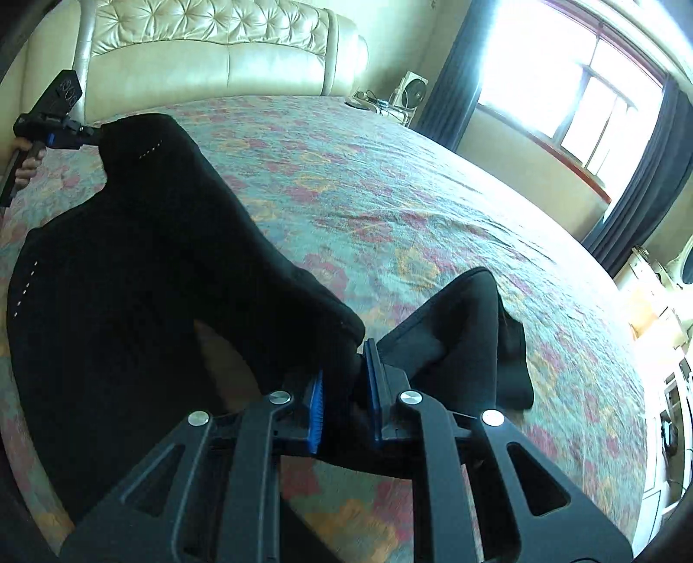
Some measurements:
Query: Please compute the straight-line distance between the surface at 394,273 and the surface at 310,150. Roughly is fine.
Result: Straight line: 43 centimetres.
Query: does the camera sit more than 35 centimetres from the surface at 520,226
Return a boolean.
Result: true
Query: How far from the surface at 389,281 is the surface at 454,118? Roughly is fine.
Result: It's about 274 centimetres.
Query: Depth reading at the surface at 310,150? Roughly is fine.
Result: The camera is 61 centimetres from the surface at 310,150.
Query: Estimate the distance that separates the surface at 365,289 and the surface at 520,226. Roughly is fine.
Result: About 67 centimetres.
